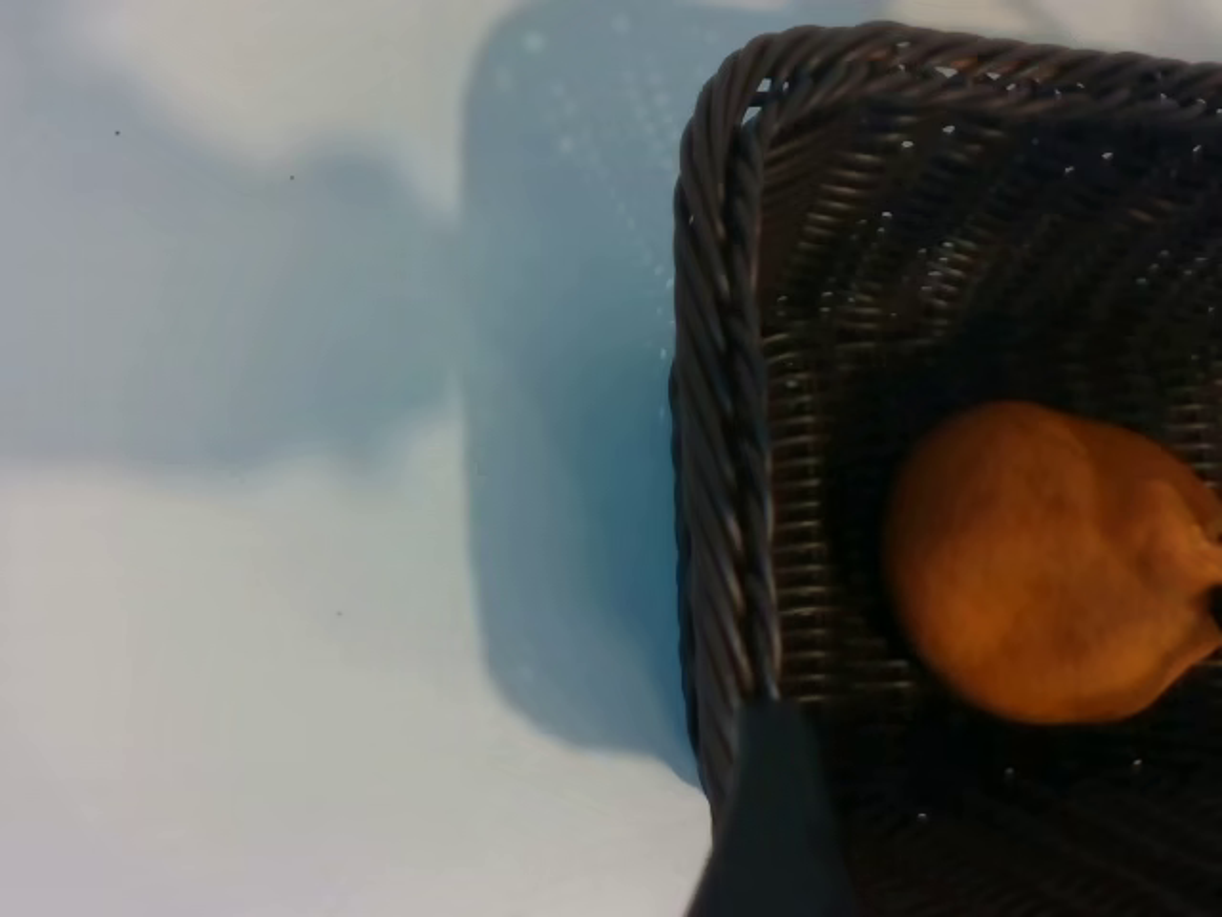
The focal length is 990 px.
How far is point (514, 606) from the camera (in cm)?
26.6
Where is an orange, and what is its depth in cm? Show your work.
Location: (1043, 562)
Opposite edges: (1053, 409), (1053, 723)
Size in the image = 723 - 409 = 314 px
Actual size ~ 7.8 cm
Depth = focal length * actual size / size in the image = 990 * 7.8 / 314 = 24.6 cm
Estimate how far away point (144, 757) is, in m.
0.23
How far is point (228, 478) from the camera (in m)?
0.25
